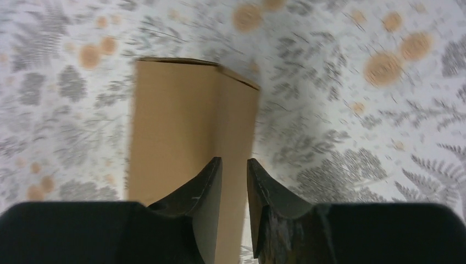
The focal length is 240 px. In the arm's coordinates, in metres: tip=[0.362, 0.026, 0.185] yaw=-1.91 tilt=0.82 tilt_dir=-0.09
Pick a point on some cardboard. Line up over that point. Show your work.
Cardboard: at (196, 103)
Where the gripper would land: (269, 137)
Error right in the picture ≈ -0.026 m
Error up in the picture ≈ 0.038 m
Picture right, in the arm's axes = (cos(yaw), sin(yaw)) = (cos(-1.91), sin(-1.91)) = (-0.333, -0.943)
Picture up, in the arm's axes = (-sin(yaw), cos(yaw)) = (0.943, -0.333)
Move = error right * picture right + error up * picture up = -0.026 * (-0.333, -0.943) + 0.038 * (0.943, -0.333) = (0.044, 0.012) m
Target = tip + move = (0.362, 0.026) + (0.044, 0.012) = (0.406, 0.038) m
Distance to move = sqrt(0.044^2 + 0.012^2) = 0.046 m
Lined up before moving (within 0.02 m)? 0.046 >= 0.02, so no
